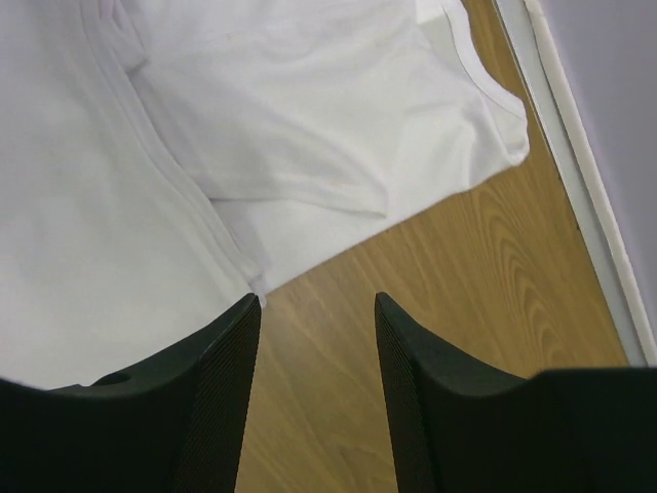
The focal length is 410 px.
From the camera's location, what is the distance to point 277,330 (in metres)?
0.26

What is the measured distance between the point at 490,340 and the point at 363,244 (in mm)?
130

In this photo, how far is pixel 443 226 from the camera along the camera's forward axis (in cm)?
28.2

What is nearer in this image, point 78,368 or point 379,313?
point 379,313

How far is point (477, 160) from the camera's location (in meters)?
0.27

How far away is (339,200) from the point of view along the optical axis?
25.7cm

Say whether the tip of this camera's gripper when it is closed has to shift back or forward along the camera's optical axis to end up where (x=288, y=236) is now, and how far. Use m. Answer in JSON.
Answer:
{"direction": "forward", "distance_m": 0.104}

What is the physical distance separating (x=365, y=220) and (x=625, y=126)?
19.5cm

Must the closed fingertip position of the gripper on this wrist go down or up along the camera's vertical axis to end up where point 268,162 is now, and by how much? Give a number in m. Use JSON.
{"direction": "up", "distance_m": 0.071}

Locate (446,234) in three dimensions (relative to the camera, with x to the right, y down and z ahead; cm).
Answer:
(8.1, -1.0, 28.3)

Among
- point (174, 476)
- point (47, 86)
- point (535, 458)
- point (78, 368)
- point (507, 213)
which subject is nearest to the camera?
point (535, 458)

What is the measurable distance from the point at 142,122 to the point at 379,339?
0.18 m

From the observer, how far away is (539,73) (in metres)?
0.28

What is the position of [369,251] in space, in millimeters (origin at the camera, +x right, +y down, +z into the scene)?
(25, 1, 270)

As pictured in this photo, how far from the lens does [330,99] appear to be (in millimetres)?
246

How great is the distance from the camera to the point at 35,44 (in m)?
0.20

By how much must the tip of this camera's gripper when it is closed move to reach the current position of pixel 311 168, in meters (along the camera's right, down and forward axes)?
(-0.006, -0.069, 0.100)

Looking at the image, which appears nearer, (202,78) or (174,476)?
(174,476)

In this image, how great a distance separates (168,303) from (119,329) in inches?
1.22

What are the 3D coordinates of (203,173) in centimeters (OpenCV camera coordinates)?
(-7.3, -4.4, 23.4)

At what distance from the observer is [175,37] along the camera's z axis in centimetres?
21.8

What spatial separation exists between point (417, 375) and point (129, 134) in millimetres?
209

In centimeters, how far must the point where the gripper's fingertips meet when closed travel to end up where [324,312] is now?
12.1

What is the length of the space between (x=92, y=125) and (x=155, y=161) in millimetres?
35

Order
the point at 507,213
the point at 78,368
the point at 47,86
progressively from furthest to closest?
the point at 507,213 → the point at 78,368 → the point at 47,86

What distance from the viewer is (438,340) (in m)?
0.10
